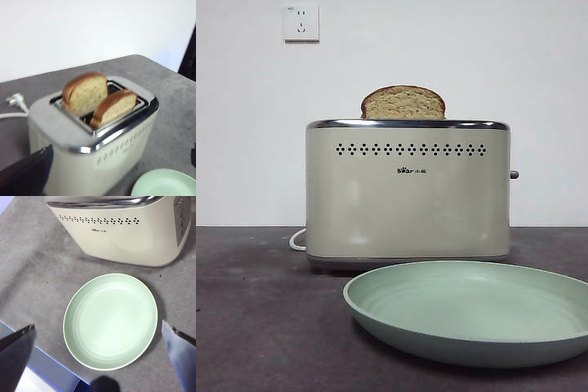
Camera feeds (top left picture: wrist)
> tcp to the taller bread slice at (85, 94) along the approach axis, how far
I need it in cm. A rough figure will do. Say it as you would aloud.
twenty-six centimetres
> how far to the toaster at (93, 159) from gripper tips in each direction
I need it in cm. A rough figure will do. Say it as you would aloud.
left by five centimetres / down by eleven centimetres / forward by fifteen centimetres
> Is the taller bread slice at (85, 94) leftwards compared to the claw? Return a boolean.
true
